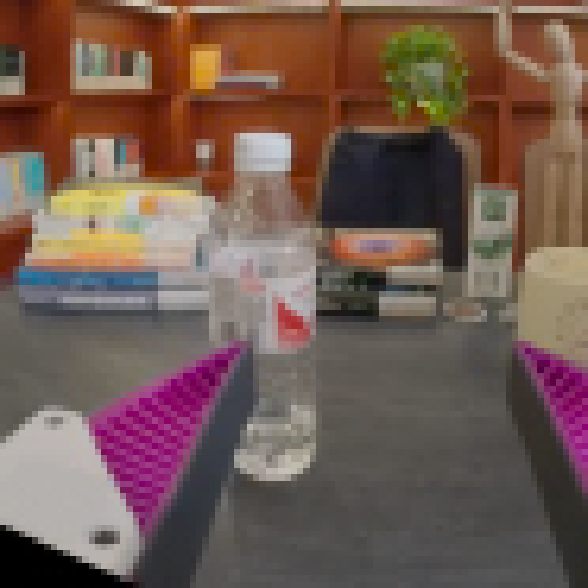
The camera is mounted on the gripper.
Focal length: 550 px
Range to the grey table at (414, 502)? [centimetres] approx. 33.0 centimetres
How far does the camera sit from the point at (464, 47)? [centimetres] approx. 230.9 centimetres
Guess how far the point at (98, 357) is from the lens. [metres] approx. 0.513 metres
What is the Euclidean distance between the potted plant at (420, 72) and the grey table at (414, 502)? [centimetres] approx. 222.1 centimetres
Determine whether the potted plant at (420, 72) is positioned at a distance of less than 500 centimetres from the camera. yes
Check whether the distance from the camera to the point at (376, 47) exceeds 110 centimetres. yes
